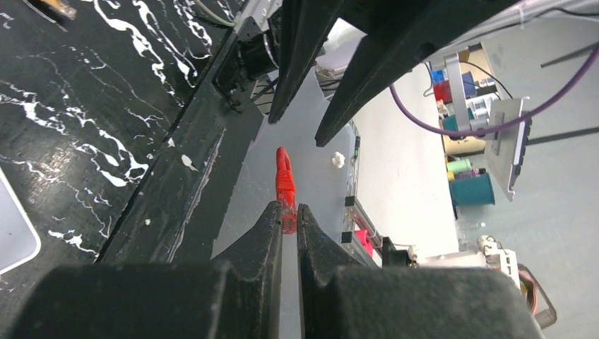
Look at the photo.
Report the depth value at pixel (419, 141). Answer in meters. Number only. Answer: 2.703
Give the depth of pixel (367, 133) relative to the camera. Answer in meters. Number only. Answer: 2.997
Depth-wise, which is further back, pixel (55, 292) or pixel (197, 207)? Answer: pixel (197, 207)
what depth is pixel (208, 143) at
Answer in meters. Number only. Answer: 0.413
Work out how far pixel (370, 236) is from the camera's viewpoint. Answer in meters. Number only. Answer: 0.922
Range to pixel (475, 191), in meters? Number only. Answer: 2.436
